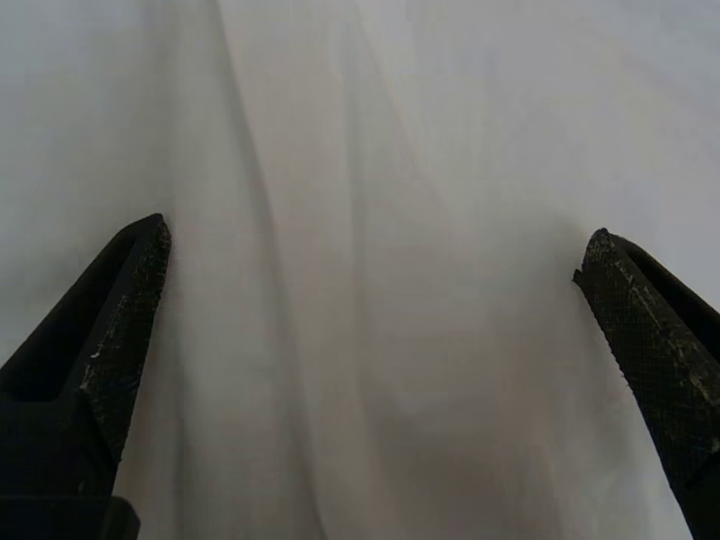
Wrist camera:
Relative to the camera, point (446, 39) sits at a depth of 16.1 cm.
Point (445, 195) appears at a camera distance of 14.9 cm.
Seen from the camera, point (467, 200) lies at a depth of 15.1 cm.
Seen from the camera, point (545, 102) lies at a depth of 16.3 cm.
